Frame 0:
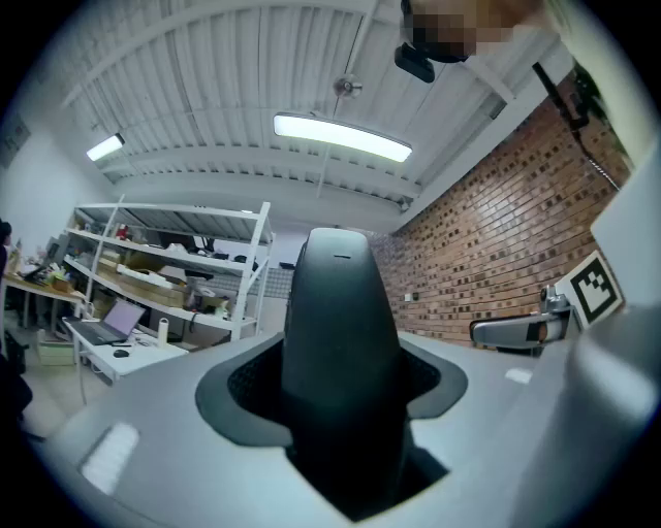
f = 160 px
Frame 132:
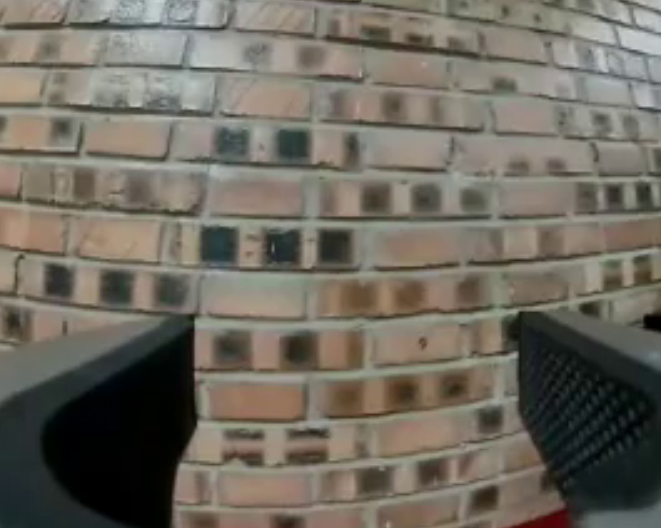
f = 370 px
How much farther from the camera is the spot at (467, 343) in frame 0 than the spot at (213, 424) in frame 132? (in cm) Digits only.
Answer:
46
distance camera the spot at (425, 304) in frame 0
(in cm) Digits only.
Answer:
128
